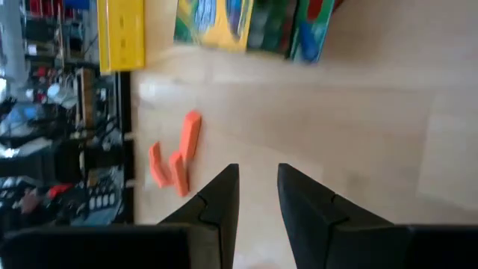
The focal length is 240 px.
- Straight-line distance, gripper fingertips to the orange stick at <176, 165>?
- The gap between the jaw tips and the orange stick at <176, 165> is about 20.3 cm.
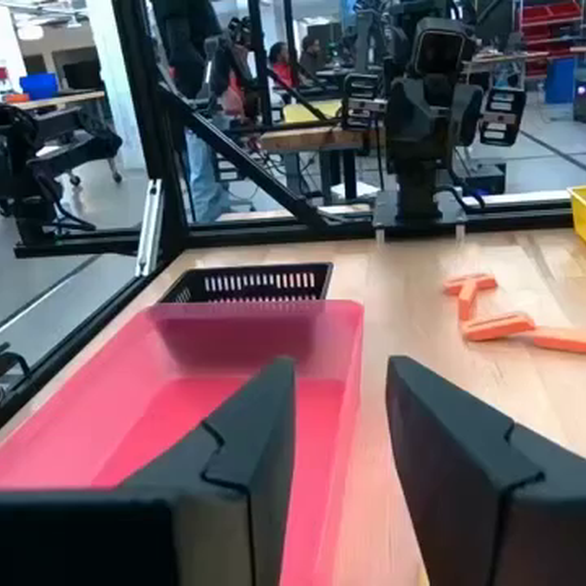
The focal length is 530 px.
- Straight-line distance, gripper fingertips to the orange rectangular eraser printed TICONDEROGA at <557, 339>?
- The gap between the jaw tips and the orange rectangular eraser printed TICONDEROGA at <557, 339> is about 38.1 cm.
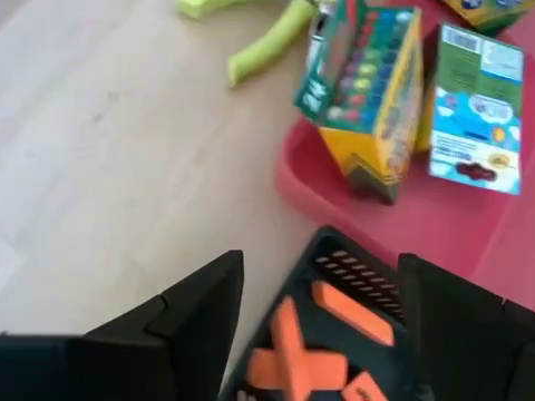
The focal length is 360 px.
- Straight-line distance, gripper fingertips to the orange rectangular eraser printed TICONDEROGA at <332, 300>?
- The gap between the jaw tips and the orange rectangular eraser printed TICONDEROGA at <332, 300> is about 12.5 cm.
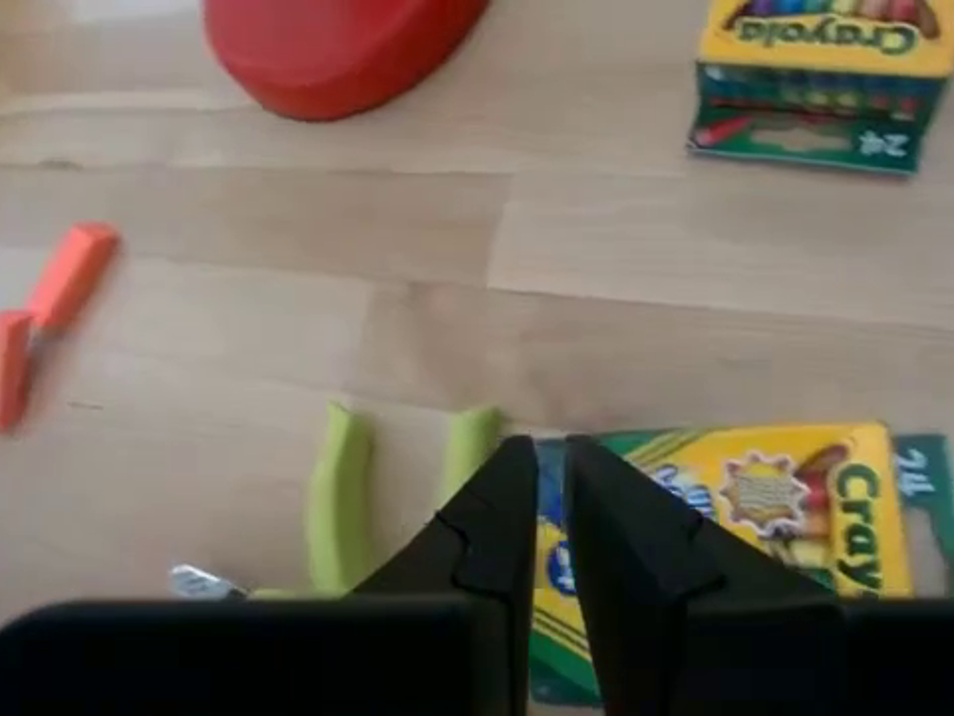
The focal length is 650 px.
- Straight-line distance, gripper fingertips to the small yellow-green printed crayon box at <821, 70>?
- The gap between the jaw tips and the small yellow-green printed crayon box at <821, 70> is about 15.6 cm.
